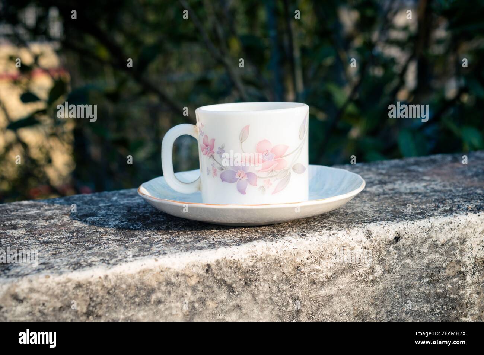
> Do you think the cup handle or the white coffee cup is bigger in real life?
The white coffee cup.
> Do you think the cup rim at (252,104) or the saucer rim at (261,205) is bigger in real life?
The saucer rim.
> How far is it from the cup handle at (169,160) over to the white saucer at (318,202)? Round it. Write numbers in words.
Eleven centimetres.
